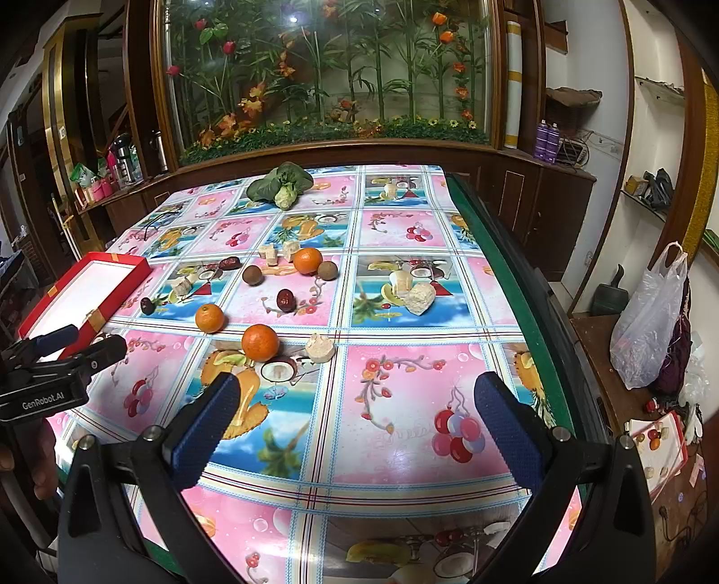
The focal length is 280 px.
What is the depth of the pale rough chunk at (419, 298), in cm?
28.0
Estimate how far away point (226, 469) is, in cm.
15.5
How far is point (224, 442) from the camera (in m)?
0.173
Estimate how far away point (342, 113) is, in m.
1.162
